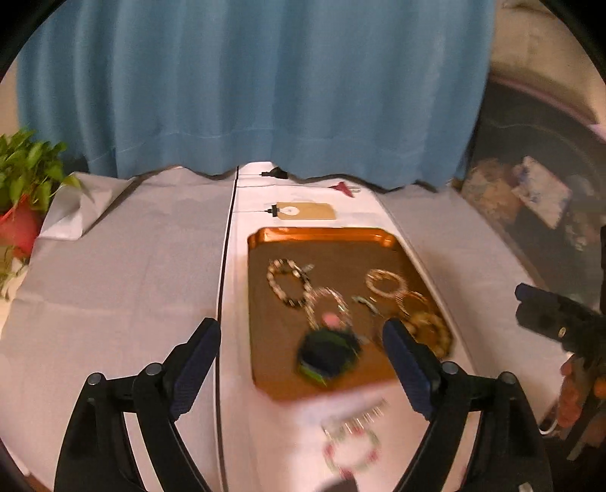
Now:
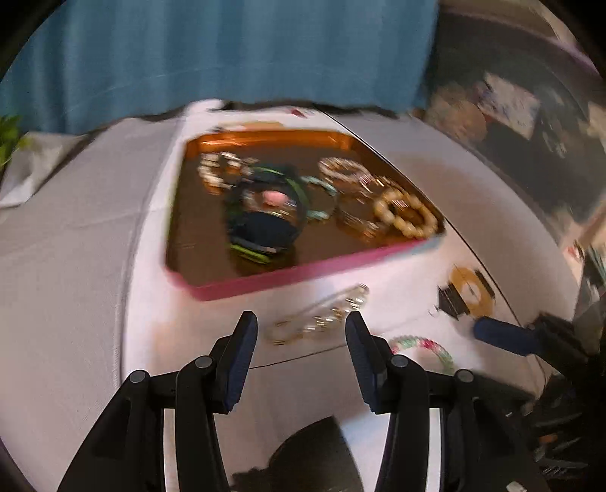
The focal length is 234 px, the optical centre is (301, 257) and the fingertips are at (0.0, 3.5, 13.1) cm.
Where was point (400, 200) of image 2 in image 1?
[425, 321]
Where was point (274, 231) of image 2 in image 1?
[332, 359]
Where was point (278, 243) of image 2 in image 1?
[335, 371]
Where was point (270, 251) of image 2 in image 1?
[329, 376]
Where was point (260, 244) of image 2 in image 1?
[322, 371]
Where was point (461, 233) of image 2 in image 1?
[469, 349]
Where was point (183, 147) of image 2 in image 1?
[246, 239]
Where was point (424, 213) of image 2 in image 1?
[441, 334]
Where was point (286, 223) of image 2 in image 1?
[341, 355]
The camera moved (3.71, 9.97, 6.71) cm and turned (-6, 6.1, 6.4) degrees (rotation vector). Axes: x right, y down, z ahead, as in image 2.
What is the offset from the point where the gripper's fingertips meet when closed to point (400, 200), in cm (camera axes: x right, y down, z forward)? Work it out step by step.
Match in image 1: (425, 321)
Lens distortion: too large to triangulate
Depth ≈ 23.2 cm
Right of the camera ≈ 10.8 cm
Down from the camera ≈ -6.2 cm
From the fingertips = (right, down, depth) - fingertips = (10.8, -6.2, 23.2) - (0.0, 3.5, 13.1) = (10.8, -9.7, 10.1) cm
Between the fingers? no
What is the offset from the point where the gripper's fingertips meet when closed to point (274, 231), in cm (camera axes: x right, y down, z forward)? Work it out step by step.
Match in image 1: (332, 359)
Lens distortion: too large to triangulate
Depth ≈ 16.9 cm
Right of the camera = (x - centre x) · depth / focal length = (274 - 301) · 16.9 / 234 = -1.9 cm
Down from the camera = (y - centre y) · depth / focal length = (231 - 257) · 16.9 / 234 = -1.9 cm
From the fingertips = (right, down, depth) - fingertips = (-1.9, -1.9, 16.9) - (0.0, 3.5, 13.1) = (-1.9, -5.4, 3.8) cm
Between the fingers? no
